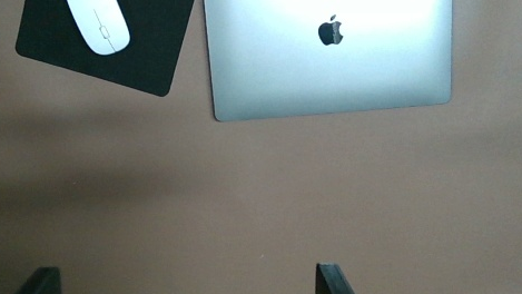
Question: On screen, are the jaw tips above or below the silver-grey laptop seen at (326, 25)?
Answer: below

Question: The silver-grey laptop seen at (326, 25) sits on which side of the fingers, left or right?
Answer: right

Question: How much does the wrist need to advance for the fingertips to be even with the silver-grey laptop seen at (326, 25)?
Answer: 38.4cm

